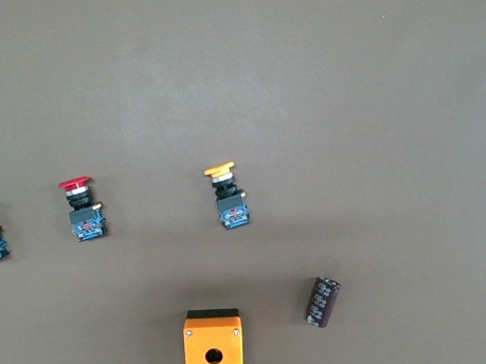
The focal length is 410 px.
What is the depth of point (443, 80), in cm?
51.1
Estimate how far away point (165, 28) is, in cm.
49.8
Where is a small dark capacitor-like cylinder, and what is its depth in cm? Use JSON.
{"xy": [326, 288], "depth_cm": 53.7}
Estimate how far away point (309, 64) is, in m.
0.51
